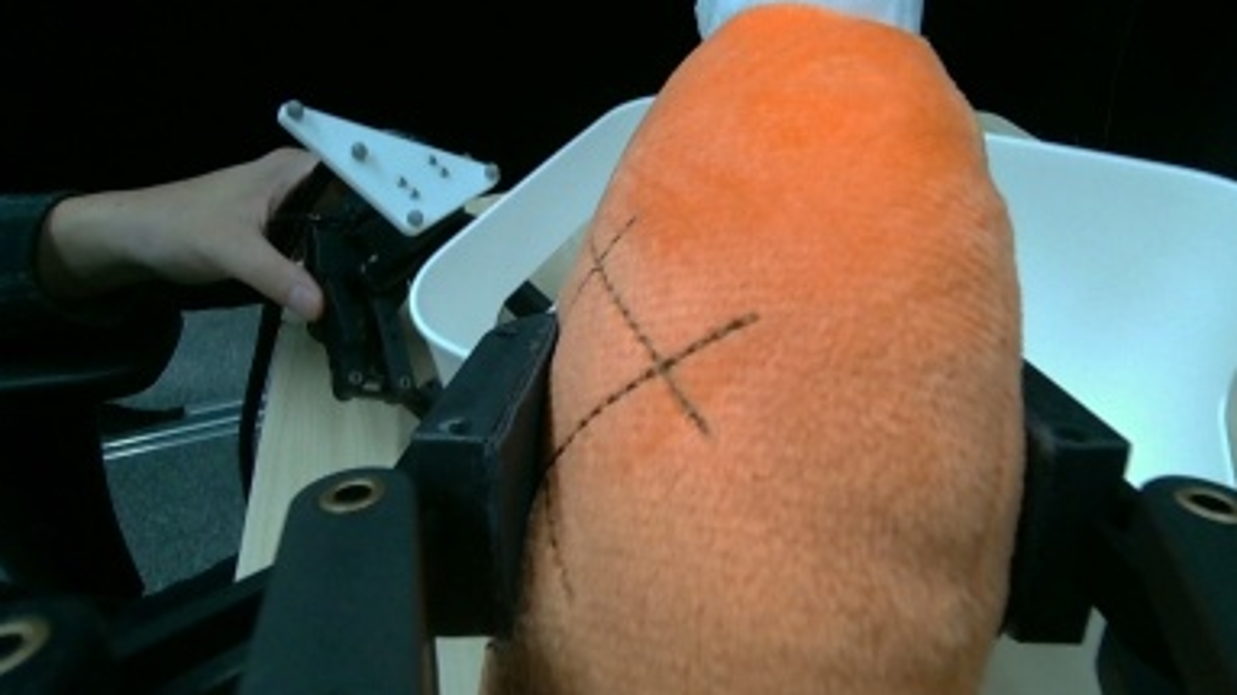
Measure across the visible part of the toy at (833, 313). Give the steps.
Actual span ≈ 5.1 cm
Edge pixels: (560, 313), (1018, 313)
Apparent span = 1018 - 560 = 458 px
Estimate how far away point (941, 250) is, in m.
0.07
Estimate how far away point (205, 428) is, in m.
1.23
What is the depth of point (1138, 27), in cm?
123.8
